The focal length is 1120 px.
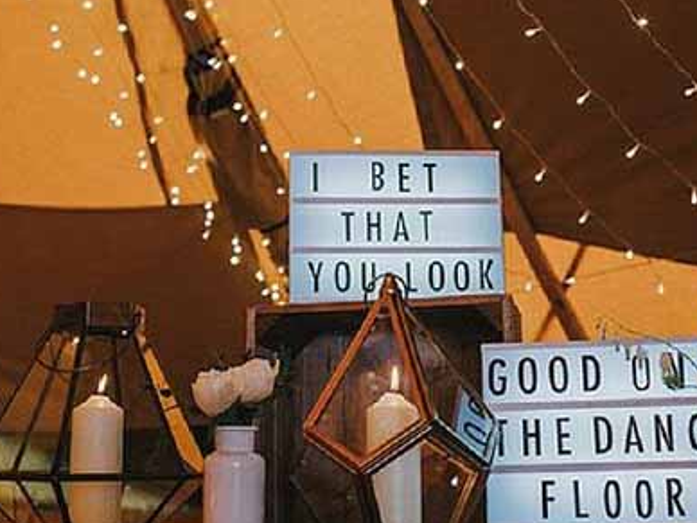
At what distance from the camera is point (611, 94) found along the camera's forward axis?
8.40ft

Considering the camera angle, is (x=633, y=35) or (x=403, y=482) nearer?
(x=403, y=482)

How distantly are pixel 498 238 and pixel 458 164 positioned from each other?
0.38ft

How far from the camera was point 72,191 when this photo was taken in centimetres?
294

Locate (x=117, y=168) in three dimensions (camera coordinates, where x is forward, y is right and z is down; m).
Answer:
(2.98, -0.61, -0.25)

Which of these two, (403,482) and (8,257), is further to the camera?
(8,257)

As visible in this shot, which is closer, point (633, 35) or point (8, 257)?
point (633, 35)

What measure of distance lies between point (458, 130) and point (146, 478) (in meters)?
1.95

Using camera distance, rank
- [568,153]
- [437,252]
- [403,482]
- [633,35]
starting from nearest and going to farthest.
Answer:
[403,482] < [437,252] < [633,35] < [568,153]

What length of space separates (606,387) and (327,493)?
37 centimetres

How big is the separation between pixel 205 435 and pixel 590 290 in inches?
81.4

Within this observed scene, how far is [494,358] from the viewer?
1.37 meters

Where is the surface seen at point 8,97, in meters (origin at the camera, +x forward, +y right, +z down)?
(2.84, -0.86, -0.41)

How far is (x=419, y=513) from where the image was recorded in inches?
50.2

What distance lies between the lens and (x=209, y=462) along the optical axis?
4.11ft

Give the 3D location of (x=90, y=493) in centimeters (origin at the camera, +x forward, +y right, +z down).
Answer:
(128, -29, 26)

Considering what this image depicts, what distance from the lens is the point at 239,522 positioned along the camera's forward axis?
1.24m

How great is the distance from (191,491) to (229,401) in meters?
0.16

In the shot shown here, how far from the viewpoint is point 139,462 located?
1.32 metres

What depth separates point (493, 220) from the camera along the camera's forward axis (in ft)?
4.99

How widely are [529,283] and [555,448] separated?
197 centimetres

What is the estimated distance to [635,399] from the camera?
1.34m

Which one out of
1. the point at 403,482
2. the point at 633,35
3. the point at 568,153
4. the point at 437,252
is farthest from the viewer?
the point at 568,153
